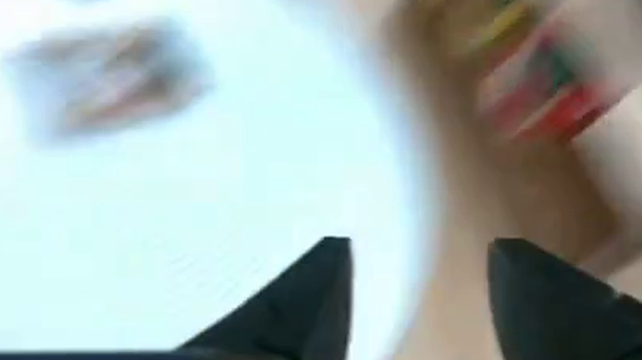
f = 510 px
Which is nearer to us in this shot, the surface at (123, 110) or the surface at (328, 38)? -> The surface at (123, 110)
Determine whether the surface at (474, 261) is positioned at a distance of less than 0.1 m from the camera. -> No
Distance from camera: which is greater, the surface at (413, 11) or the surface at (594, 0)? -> The surface at (594, 0)
